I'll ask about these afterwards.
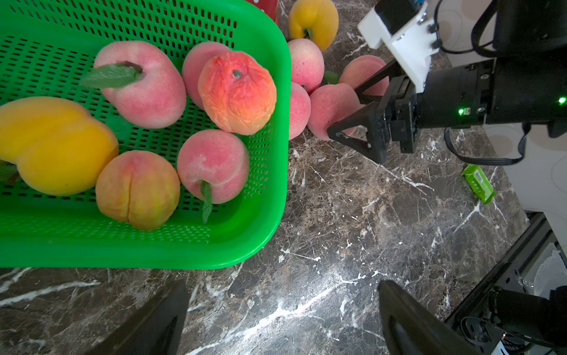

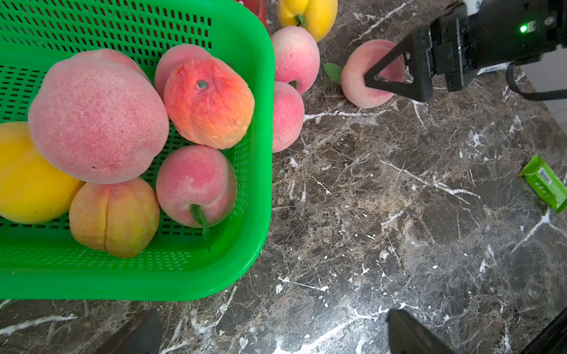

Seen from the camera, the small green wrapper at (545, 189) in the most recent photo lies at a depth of 40.4 cm.
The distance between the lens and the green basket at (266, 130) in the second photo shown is 21.2 cm.
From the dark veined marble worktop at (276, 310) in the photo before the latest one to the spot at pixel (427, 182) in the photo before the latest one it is 36.5 cm.
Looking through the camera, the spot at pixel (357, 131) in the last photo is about 36.0 cm away.
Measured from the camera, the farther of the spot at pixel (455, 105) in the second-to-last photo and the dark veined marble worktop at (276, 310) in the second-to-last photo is the dark veined marble worktop at (276, 310) in the second-to-last photo.
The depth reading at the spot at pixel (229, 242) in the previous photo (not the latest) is 17.4 cm.
